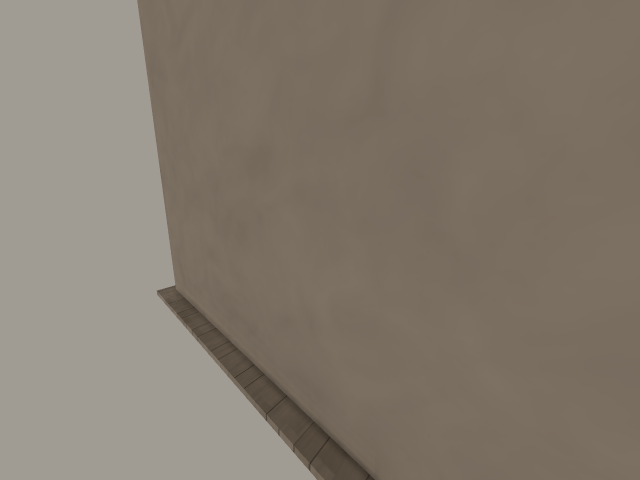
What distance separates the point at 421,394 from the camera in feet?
2.550

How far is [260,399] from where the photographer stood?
1.317 metres

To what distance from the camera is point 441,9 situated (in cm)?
55.9

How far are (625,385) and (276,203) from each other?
115.9cm

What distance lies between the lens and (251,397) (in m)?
1.325

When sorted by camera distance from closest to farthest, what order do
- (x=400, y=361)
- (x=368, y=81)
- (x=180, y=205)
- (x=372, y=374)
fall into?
(x=368, y=81), (x=400, y=361), (x=372, y=374), (x=180, y=205)

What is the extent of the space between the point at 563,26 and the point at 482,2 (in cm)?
17.5

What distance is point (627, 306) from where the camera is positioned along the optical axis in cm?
45.1

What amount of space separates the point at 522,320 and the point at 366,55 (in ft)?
2.816

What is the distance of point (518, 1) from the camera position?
474 millimetres

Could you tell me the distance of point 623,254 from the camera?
1.453 ft

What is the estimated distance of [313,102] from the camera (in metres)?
0.856

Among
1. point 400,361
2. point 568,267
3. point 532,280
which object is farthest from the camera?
point 400,361

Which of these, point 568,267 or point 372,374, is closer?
point 568,267

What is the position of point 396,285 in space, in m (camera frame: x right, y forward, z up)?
(0.259, 0.767, -0.154)

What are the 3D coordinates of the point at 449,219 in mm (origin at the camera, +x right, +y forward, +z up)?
(359, 629, 57)

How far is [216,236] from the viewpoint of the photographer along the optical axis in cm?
159.0

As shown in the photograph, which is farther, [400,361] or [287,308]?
[287,308]

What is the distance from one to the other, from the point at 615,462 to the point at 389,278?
614mm

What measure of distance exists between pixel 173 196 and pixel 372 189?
194.1cm

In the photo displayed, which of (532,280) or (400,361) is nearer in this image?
(532,280)

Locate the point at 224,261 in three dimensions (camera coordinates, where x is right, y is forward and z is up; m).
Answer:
(-0.665, 1.577, -0.150)

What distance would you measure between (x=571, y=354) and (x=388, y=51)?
89.9 cm
